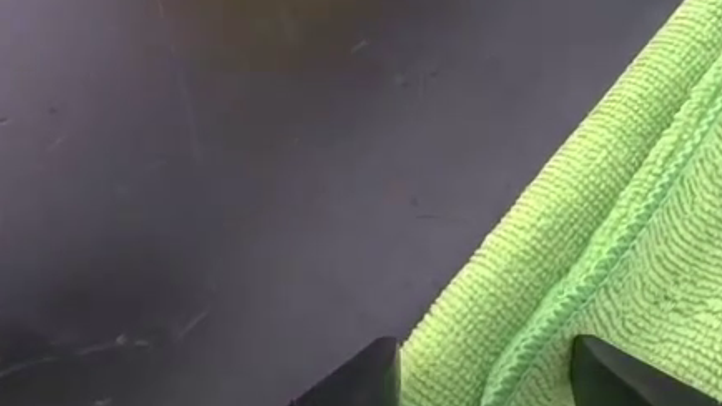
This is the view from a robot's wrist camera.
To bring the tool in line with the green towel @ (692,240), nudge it right.
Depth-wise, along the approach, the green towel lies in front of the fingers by one inch.
